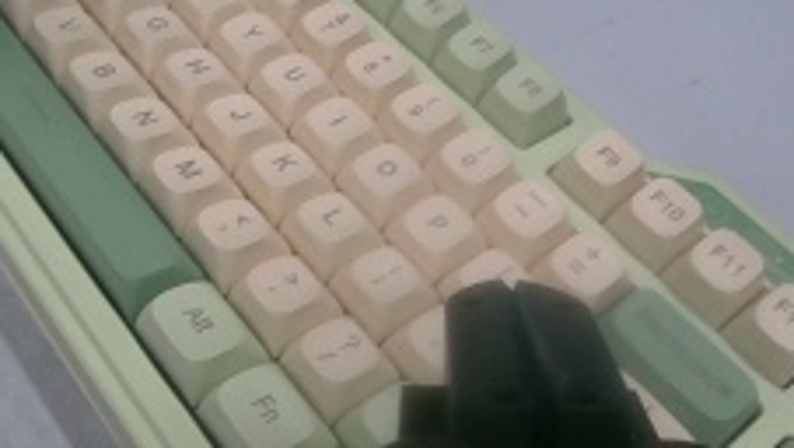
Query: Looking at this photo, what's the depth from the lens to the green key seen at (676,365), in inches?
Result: 6.2
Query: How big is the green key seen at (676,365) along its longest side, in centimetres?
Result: 3.6
